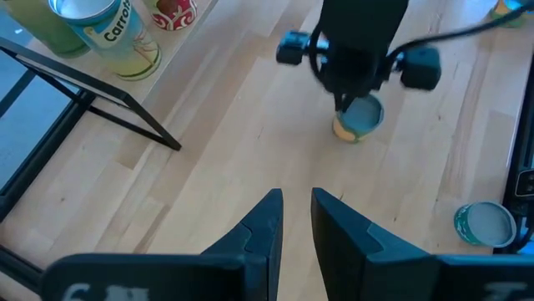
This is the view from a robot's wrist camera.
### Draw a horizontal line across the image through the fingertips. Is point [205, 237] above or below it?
In the image, point [205, 237] is below the fingertips.

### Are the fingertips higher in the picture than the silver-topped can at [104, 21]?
No.

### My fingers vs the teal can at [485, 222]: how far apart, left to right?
Close to 0.299 m right.

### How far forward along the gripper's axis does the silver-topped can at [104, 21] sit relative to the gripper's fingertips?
0.190 m or so.

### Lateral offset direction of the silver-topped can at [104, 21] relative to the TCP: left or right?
I'm going with left.

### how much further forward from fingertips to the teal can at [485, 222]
0.231 m forward.

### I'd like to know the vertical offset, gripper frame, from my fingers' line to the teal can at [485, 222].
Move 0.169 m down.

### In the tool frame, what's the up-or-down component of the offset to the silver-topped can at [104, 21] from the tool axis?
Nudge it 0.087 m up.

